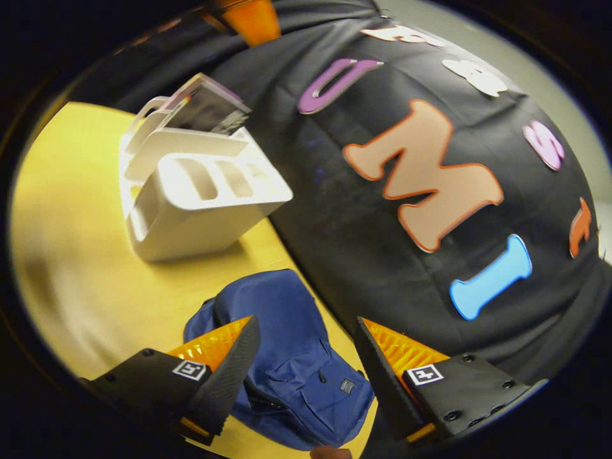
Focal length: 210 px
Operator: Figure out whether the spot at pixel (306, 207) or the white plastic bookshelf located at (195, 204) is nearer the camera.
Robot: The white plastic bookshelf located at (195, 204).
